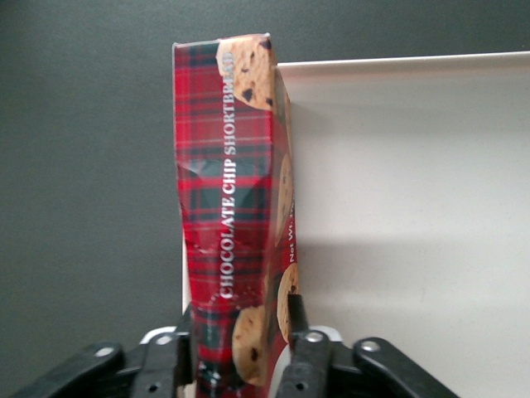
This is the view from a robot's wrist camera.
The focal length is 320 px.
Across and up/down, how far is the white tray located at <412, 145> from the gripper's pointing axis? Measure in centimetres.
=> The gripper should go 10.7cm to the right and 8.1cm up.
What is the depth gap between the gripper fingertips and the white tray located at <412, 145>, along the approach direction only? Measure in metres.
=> About 0.057m.
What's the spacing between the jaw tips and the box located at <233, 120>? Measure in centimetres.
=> Around 9.6cm to the box located at <233, 120>.
